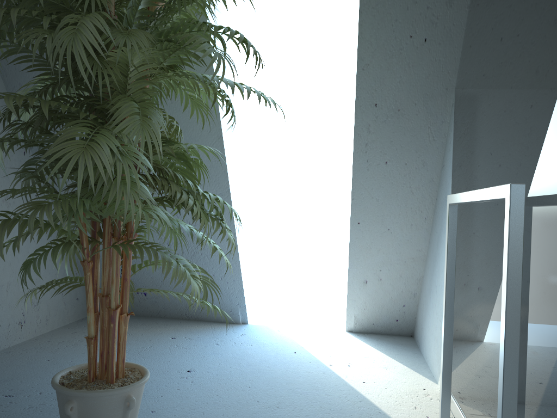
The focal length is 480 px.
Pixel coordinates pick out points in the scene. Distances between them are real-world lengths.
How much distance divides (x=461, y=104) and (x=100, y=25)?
1506 mm

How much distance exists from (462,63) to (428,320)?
1335mm

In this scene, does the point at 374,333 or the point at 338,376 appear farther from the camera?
the point at 374,333

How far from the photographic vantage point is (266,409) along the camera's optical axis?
1.92 m

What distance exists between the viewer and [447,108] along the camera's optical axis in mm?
2219

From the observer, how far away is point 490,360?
1.48m

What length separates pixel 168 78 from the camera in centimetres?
172

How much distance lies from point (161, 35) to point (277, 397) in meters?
1.49

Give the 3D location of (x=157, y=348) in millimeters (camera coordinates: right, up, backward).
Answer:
(-672, -772, -2680)

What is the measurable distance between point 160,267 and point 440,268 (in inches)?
68.0

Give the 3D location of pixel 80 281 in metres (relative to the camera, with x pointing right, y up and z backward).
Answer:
(-0.63, -0.23, -1.54)

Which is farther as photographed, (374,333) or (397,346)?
(374,333)

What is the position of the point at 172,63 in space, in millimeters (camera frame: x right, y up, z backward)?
(-333, 456, -1518)

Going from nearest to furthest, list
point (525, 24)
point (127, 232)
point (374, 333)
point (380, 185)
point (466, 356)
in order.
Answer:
1. point (525, 24)
2. point (127, 232)
3. point (466, 356)
4. point (380, 185)
5. point (374, 333)

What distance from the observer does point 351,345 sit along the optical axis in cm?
289

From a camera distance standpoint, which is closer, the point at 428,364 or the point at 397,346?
the point at 428,364

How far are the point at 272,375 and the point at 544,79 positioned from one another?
1.73 meters

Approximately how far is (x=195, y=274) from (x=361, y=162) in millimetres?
1284

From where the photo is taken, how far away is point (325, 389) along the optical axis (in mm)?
2148

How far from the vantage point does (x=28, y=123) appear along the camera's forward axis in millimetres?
1445

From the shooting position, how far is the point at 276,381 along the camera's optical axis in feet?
7.32

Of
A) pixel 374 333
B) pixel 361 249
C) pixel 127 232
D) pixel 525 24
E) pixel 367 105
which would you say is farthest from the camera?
pixel 374 333

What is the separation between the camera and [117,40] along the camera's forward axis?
1.17 metres
